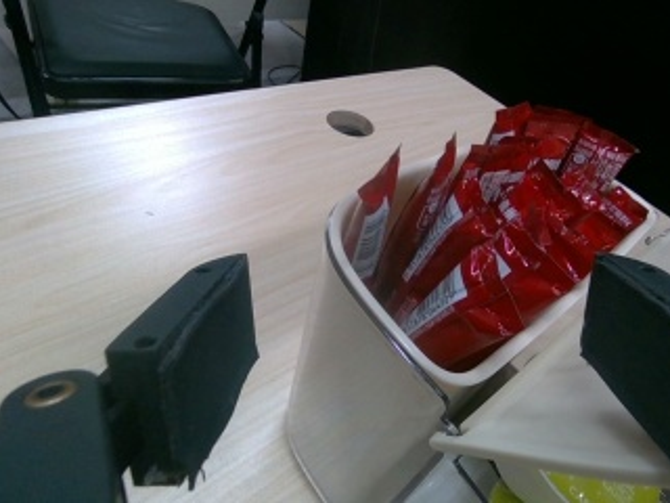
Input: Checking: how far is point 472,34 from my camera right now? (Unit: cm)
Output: Roughly 104.7 centimeters from the viewpoint.
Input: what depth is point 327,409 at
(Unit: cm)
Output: Around 17.5 centimeters.
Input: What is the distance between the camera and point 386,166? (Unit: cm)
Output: Point 386,166 sits about 13.4 centimeters away.
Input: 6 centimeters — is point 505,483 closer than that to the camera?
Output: no
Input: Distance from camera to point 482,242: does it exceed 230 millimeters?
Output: no
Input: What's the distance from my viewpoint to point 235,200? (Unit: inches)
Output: Estimated at 13.6 inches.
